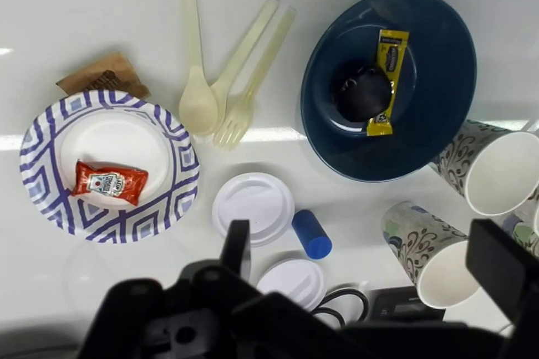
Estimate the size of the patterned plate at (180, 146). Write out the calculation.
Actual span ~ 14.6 cm
Edge pixels: (109, 90), (109, 242)
Span in pixels = 242 - 90 = 152 px
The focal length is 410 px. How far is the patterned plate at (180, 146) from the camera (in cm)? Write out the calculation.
Depth = focal length * actual span / span in pixels = 410 * 14.6 / 152 = 39.4 cm
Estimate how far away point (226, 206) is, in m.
0.447
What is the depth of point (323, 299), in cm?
53.5
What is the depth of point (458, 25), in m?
0.362
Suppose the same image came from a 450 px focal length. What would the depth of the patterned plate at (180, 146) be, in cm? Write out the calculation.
Depth = focal length * actual span / span in pixels = 450 * 14.6 / 152 = 43.2 cm
